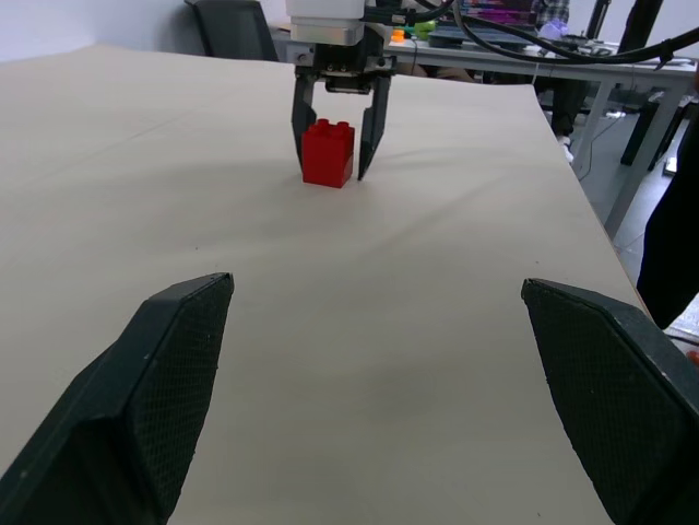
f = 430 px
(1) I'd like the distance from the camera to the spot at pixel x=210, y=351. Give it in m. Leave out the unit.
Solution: 0.086
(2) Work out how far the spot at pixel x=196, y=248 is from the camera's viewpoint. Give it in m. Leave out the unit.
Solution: 0.251
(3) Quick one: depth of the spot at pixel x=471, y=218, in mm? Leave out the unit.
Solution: 305
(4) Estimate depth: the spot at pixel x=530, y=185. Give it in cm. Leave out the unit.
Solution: 36.3
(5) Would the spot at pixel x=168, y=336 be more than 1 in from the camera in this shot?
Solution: yes
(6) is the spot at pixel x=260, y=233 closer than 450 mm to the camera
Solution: yes
